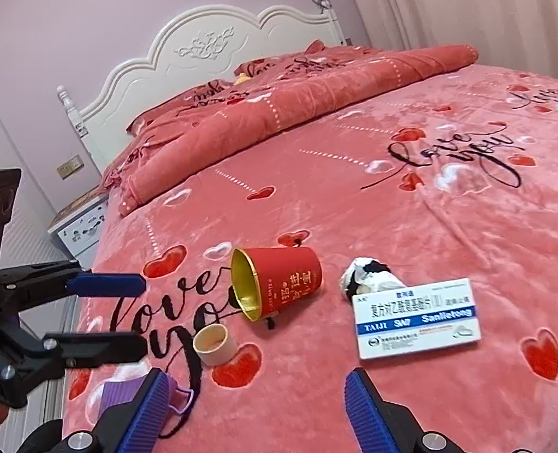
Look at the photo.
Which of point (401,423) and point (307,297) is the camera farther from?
Point (307,297).

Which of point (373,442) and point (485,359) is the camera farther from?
Point (485,359).

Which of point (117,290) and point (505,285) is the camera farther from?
Point (505,285).

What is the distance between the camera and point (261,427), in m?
0.243 m.

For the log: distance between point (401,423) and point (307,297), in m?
0.289 m.

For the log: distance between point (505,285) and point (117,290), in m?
0.360 m.

